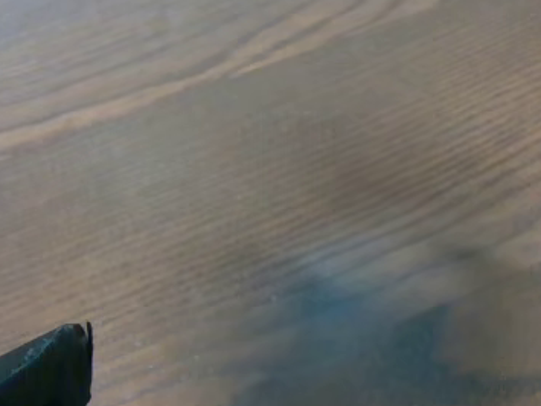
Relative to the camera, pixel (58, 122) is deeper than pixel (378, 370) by twelve centimetres.
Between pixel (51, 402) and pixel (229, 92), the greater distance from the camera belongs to pixel (229, 92).
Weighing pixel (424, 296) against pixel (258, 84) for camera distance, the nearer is pixel (424, 296).
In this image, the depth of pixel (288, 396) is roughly twenty centimetres.
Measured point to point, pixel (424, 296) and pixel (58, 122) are twenty-four centimetres apart.
